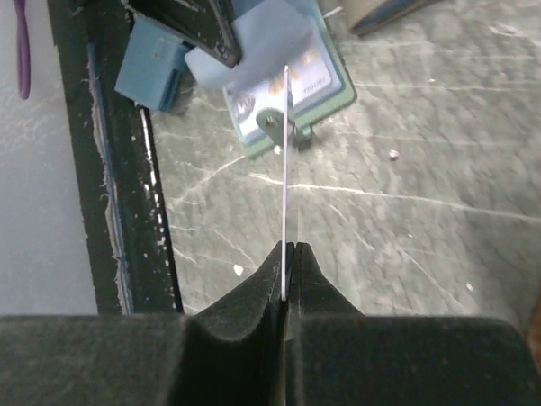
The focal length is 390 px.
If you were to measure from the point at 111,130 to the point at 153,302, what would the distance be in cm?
18.6

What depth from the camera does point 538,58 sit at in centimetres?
21.3

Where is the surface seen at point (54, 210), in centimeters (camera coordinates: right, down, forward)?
(-25.3, 0.8, 48.3)

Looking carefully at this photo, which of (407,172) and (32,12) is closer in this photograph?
(407,172)

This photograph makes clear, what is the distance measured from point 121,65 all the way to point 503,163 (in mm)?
343

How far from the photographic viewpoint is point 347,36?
0.280 m

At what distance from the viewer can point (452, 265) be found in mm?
240

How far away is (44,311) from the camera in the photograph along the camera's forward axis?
497mm

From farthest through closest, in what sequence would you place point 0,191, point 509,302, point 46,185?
point 0,191, point 46,185, point 509,302

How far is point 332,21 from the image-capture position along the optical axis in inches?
11.28

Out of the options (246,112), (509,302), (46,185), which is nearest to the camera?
(509,302)

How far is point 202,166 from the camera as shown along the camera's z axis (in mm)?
359

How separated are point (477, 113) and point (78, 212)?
0.413 metres

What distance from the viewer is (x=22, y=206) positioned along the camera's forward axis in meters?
0.524

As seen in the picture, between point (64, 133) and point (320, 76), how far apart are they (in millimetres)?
334

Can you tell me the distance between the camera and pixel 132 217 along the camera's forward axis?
0.410 m

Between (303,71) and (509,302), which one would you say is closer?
(509,302)

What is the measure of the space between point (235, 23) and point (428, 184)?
0.173 meters

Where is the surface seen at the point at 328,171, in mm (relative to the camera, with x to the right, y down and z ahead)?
(43, -23, 288)

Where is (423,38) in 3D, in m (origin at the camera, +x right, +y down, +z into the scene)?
(0.102, -0.109, 0.249)

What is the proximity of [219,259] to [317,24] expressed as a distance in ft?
0.679

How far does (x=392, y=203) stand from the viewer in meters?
0.262

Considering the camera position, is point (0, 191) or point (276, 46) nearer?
point (276, 46)
